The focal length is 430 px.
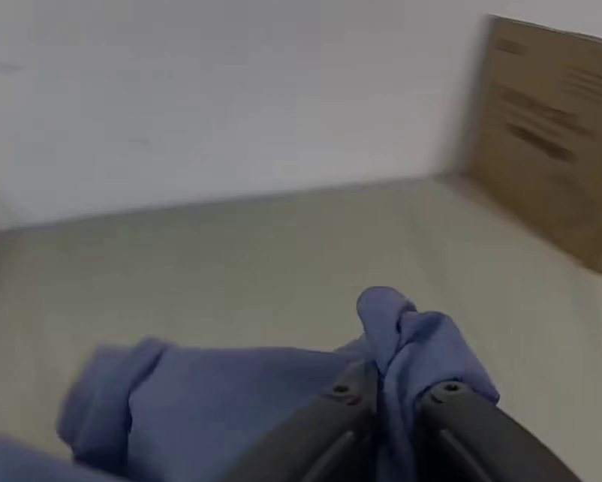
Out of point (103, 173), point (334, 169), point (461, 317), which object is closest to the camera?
point (461, 317)

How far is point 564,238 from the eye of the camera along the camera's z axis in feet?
2.871

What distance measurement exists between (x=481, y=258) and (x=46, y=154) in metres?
1.037

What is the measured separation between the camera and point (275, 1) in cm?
87.4

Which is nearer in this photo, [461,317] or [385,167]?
[461,317]

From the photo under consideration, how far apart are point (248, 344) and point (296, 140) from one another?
0.590m

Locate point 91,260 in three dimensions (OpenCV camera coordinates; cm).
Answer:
(-44.8, 5.0, 85.4)

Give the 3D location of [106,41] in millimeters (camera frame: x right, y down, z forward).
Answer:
(-450, -418, 830)

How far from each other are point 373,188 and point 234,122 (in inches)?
16.32

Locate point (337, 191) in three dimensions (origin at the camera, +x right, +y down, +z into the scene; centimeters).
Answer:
(9.6, -13.1, 113.1)

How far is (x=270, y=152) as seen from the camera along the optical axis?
1.082 m

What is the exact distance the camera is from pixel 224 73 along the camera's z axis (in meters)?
0.942

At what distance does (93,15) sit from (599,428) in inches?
47.75

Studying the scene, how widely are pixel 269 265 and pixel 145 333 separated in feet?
0.914

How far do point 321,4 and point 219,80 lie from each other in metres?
0.300

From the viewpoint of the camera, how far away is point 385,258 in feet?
2.842

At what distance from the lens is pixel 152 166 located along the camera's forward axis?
101.6 centimetres

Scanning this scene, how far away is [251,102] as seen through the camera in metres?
0.997

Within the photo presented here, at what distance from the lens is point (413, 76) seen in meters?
1.063

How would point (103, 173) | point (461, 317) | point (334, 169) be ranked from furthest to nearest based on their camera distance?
point (334, 169) → point (103, 173) → point (461, 317)

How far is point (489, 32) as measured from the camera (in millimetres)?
1018

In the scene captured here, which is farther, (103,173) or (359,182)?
(359,182)
